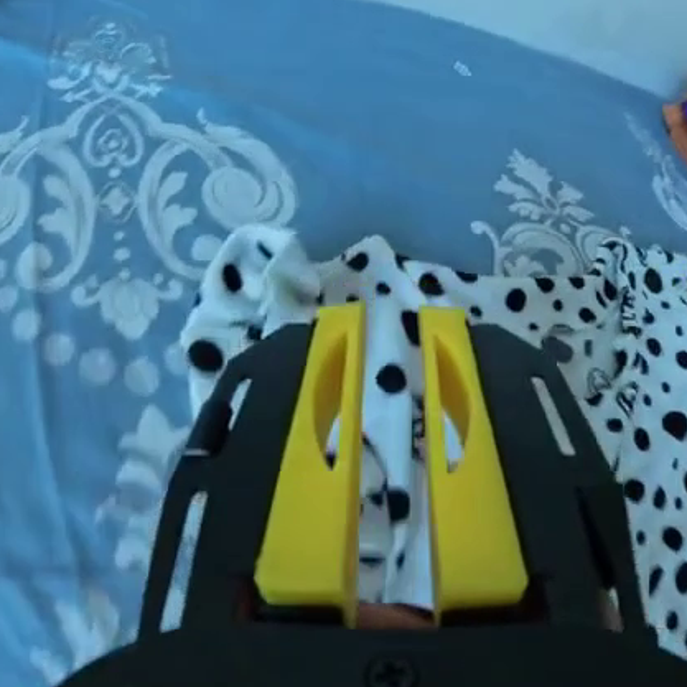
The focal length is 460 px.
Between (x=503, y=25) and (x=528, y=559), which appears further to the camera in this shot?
(x=503, y=25)

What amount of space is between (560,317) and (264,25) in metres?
0.45

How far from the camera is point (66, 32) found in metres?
0.36

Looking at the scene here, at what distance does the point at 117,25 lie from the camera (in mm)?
383

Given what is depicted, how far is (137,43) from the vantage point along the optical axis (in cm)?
37.9

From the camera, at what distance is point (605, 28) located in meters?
0.67

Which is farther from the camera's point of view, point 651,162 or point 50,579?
point 651,162

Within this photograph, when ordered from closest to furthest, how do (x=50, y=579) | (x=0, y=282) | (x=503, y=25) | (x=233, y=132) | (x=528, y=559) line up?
(x=528, y=559)
(x=50, y=579)
(x=0, y=282)
(x=233, y=132)
(x=503, y=25)

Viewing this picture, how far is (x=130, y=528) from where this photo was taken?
225mm

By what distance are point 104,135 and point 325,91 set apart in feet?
0.72

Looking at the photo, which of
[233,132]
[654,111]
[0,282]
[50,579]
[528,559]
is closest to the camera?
[528,559]

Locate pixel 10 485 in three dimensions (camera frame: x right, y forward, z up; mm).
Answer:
(-183, 212, -78)

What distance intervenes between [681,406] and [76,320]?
0.53 m

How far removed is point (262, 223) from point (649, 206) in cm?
57.1

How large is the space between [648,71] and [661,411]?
0.87m

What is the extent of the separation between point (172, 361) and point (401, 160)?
0.921 ft

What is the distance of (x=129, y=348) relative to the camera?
268mm

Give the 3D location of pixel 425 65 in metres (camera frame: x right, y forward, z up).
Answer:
(0.097, 0.509, 0.347)

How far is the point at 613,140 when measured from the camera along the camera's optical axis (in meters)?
0.62

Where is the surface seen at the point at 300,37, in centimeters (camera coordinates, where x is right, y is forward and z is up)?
(-5.6, 45.4, 34.3)

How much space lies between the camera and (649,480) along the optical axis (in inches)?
13.49

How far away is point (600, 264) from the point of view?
448 mm
